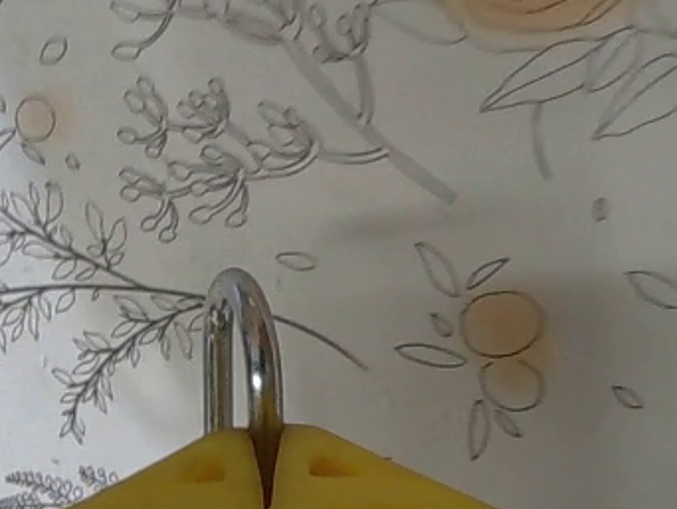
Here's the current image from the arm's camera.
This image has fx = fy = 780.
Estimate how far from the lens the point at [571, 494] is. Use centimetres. 13.3 cm.
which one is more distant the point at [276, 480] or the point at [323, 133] That's the point at [323, 133].
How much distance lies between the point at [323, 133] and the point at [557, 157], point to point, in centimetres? Roughly 3.8 cm.
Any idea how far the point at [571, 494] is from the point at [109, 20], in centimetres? About 11.4 cm apart.
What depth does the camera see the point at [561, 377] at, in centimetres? The depth is 13.0 cm.
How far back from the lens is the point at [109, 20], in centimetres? 13.7 cm.
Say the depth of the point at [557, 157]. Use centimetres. The camera is 12.4 cm from the point at [557, 157].
